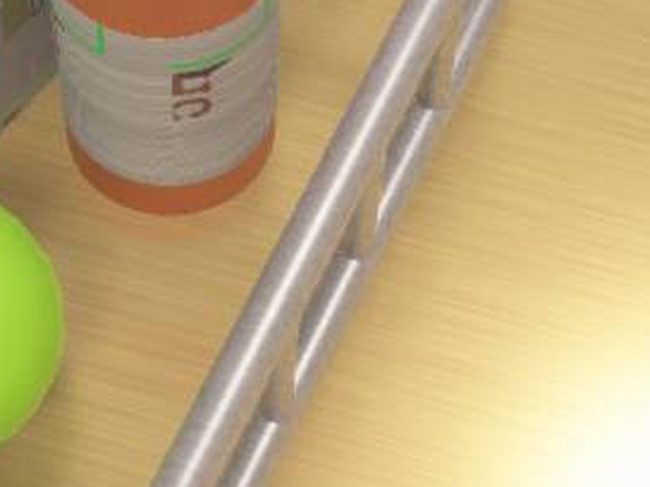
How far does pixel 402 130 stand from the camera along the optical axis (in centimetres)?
50.8

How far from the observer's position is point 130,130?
1.557ft

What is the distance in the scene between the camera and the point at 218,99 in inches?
18.38

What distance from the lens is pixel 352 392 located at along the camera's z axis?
487mm
